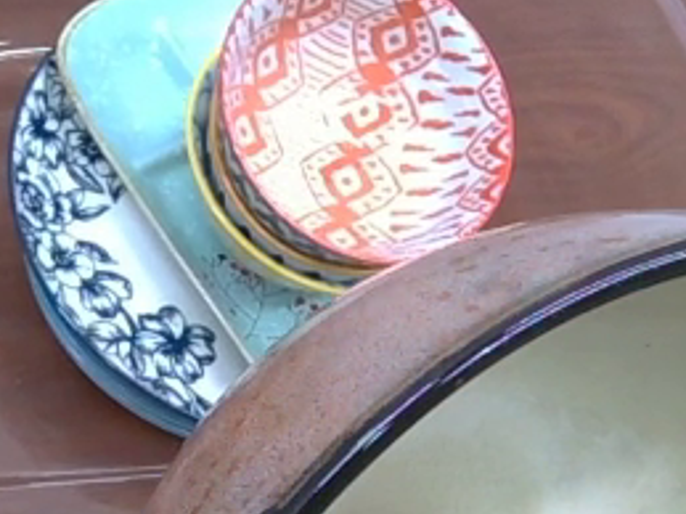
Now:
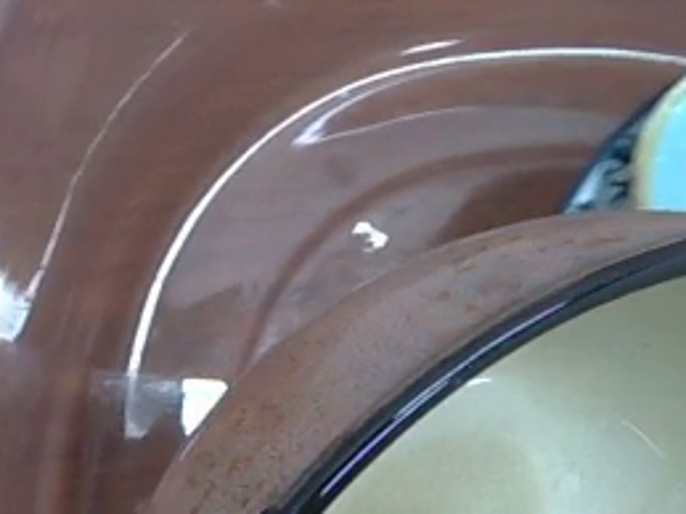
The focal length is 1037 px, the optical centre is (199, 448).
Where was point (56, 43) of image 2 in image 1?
out of view
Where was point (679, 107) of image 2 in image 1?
[73, 38]
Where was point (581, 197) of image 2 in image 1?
[37, 89]
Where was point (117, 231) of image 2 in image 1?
out of view
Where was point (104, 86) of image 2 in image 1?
out of view
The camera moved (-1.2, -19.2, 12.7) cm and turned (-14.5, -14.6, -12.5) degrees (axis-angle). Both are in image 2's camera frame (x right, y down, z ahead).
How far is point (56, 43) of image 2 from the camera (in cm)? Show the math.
Same point in image 1: out of view, so can't triangulate
Estimated depth ~ 30.2 cm
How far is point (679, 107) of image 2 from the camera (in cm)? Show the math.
Same point in image 1: (73, 38)
Lens distortion: small
With the camera's turn undone = (73, 38) rotated by (14.5, 14.6, 12.5) degrees = (479, -306)
Shift in y = -306 - 107 = -413 px
Pixels from centre = -306 - 448 = -754 px
Depth = (focal length * move down - pixels from centre * move ahead) / shift = (1037 * (-19.2) - (-754) * 12.7) / (-413) = (-19910.4 - (-9575.8)) / (-413) = -10334.6 / (-413) = 25.0 cm
